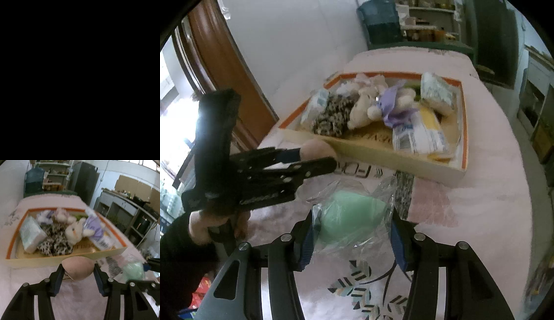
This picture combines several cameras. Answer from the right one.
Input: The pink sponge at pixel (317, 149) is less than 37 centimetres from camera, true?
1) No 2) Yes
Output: 2) Yes
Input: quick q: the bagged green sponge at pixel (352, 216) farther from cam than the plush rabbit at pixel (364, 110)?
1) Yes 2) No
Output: 2) No
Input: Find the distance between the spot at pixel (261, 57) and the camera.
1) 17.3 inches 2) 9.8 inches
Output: 2) 9.8 inches
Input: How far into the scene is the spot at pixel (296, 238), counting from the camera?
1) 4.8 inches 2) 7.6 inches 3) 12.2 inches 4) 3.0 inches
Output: 4) 3.0 inches
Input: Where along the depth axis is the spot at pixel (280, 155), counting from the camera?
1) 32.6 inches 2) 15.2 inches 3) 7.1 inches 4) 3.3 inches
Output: 3) 7.1 inches
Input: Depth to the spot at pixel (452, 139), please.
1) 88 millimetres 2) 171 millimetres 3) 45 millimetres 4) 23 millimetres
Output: 2) 171 millimetres
